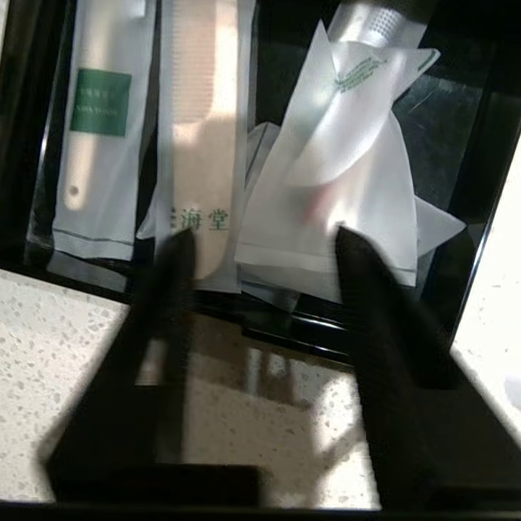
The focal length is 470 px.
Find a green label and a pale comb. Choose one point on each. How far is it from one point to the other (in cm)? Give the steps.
Green label: at (100, 103), depth ≈ 21.3 cm
Pale comb: at (201, 145), depth ≈ 19.9 cm
Offset in the image plane ≈ 5.2 cm
Depth offset = 21.3 − 19.9 = 1.4 cm
Total distance = √(offset in the image plane² + depth offset²) = √(5.2² + 1.4²) = 5.4 cm
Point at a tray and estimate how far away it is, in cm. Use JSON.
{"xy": [11, 145], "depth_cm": 21.6}
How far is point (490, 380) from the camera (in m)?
0.224
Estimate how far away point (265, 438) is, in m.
0.239
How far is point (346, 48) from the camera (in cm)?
19.0
